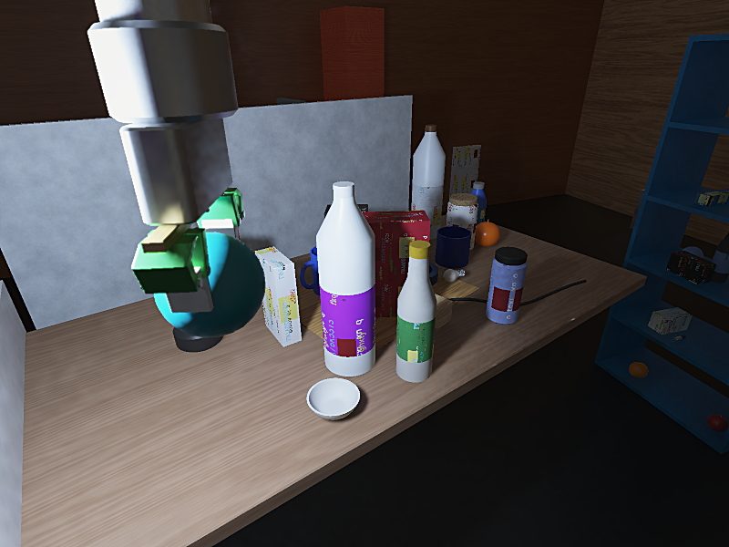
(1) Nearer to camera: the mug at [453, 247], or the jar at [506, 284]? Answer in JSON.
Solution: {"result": "jar"}
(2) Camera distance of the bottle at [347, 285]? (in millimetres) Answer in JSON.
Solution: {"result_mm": 620}
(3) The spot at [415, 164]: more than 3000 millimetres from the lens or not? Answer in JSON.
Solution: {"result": false}
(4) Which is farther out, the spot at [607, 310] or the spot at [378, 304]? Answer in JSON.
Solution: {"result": "spot at [607, 310]"}
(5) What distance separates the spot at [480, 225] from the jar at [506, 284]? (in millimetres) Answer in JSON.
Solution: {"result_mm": 400}
